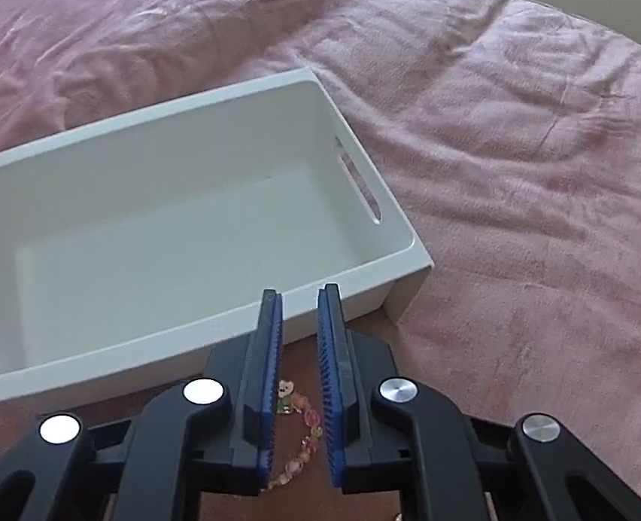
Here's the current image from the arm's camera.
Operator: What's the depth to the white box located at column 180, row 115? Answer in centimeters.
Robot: 30.8
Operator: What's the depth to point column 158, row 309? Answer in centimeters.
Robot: 34.1
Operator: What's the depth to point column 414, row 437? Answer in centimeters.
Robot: 7.4
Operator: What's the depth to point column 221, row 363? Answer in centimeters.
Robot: 9.5
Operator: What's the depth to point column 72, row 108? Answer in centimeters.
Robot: 41.2
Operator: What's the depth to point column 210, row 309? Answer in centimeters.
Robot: 34.4
